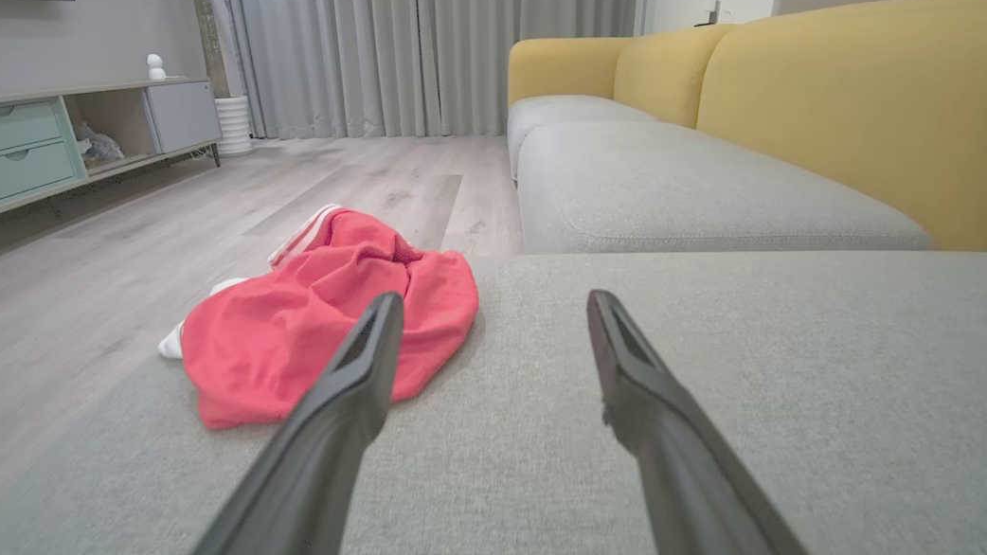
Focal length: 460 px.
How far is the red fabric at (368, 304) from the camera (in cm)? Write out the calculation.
True size ≈ 19.7 cm
Edge pixels: (182, 337), (474, 286)
Apparent size = √((474 - 182)² + (337 - 286)²) = 296 px
Depth = focal length × true size / apparent size = 460 × 19.7 / 296 = 30.6 cm
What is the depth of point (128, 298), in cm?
123.7
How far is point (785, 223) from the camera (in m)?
0.650
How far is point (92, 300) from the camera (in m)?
1.229
